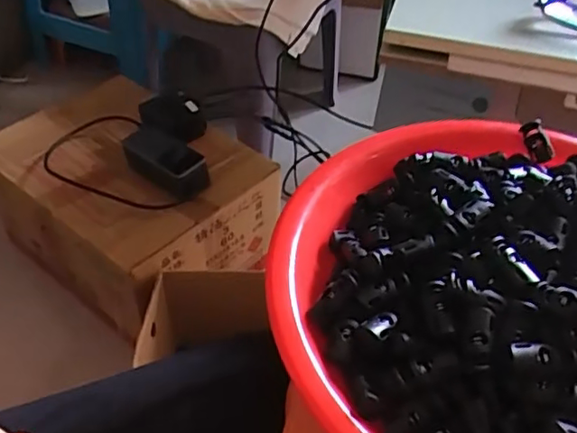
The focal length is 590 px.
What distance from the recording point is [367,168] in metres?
0.37

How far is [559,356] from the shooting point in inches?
9.62

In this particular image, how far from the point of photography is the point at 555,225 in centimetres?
29.2

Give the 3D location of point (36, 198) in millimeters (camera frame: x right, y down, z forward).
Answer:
(-347, -25, 812)

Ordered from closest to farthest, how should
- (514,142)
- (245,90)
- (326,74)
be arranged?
(514,142) < (245,90) < (326,74)

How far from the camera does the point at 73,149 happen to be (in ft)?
2.88

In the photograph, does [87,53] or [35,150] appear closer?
[35,150]

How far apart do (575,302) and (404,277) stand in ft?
0.24

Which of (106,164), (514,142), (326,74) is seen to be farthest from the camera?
(326,74)

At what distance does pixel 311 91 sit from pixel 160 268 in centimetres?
83.3

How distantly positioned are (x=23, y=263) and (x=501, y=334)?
1.11 meters

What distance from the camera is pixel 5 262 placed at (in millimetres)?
1173

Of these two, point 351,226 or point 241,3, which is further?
point 241,3

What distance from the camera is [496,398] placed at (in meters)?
0.24

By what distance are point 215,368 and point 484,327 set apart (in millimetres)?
171

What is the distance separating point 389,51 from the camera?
0.51 meters

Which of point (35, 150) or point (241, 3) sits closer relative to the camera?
point (35, 150)

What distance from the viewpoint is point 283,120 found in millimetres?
1067

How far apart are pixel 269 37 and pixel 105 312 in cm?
51.8

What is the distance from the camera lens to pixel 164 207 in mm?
787

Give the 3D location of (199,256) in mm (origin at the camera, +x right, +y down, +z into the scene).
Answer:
(-121, 54, 801)

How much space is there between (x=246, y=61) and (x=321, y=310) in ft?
2.74

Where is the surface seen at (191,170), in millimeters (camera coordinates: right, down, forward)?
(-131, -63, 805)
